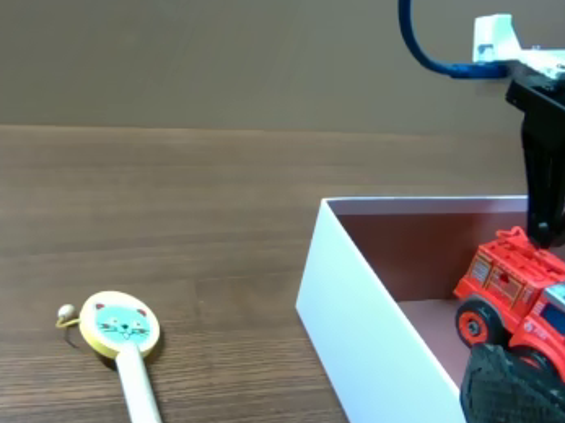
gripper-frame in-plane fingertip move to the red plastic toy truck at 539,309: 0.193m to the right; 0.133m down
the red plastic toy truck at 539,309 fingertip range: 0.293m
